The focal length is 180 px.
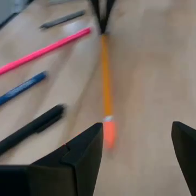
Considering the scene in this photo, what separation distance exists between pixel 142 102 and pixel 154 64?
61mm

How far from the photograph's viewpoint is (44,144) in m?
0.169

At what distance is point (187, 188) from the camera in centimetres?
11.7

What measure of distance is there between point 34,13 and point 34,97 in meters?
0.263

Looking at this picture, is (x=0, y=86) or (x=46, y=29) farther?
(x=46, y=29)

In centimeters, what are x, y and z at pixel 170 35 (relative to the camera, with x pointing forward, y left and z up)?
(24.1, -10.4, 9.0)

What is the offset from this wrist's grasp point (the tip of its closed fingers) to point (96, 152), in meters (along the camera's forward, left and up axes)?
(-0.021, 0.025, -0.007)

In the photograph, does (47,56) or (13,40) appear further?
(13,40)

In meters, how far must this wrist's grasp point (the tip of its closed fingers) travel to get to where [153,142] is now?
0.048

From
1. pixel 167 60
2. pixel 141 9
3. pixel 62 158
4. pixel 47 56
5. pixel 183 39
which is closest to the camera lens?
pixel 62 158

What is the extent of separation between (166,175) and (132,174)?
2.6cm

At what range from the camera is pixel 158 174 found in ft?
0.419

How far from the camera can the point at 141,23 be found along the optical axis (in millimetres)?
279

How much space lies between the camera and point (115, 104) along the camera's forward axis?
181 millimetres

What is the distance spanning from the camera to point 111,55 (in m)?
0.239

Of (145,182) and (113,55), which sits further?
(113,55)

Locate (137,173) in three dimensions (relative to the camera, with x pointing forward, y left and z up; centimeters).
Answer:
(13.2, -3.0, -5.8)

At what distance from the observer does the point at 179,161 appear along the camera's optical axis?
0.090 metres

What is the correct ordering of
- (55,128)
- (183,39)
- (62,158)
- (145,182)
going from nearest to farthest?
(62,158) → (145,182) → (55,128) → (183,39)

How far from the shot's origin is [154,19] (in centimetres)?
28.0

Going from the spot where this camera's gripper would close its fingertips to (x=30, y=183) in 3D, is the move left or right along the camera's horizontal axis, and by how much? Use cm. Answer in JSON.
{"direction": "left", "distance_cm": 3.8}

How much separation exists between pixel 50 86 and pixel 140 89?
4.28 inches

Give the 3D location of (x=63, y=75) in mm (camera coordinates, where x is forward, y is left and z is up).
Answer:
(232, 42, 29)

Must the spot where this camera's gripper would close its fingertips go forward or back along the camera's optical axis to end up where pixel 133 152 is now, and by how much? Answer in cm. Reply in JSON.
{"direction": "forward", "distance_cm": 3.7}

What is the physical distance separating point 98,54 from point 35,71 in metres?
0.089

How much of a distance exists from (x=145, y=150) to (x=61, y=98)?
0.110 m

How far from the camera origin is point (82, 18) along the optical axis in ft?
1.094
